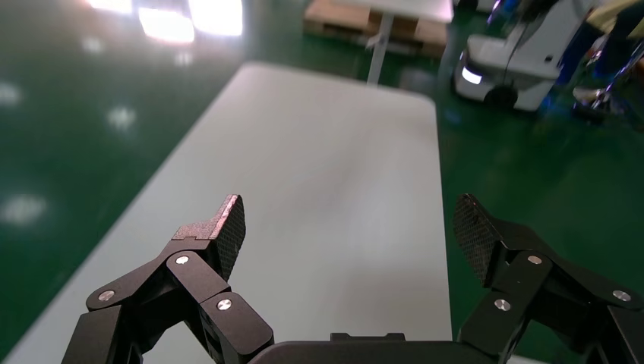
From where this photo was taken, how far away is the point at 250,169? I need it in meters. 0.660
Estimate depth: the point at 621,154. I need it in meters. 2.091
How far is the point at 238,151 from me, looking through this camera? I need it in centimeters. 68.2
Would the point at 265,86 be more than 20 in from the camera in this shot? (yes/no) Yes.
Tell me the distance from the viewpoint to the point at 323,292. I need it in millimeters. 534
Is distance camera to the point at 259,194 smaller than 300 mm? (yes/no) No.
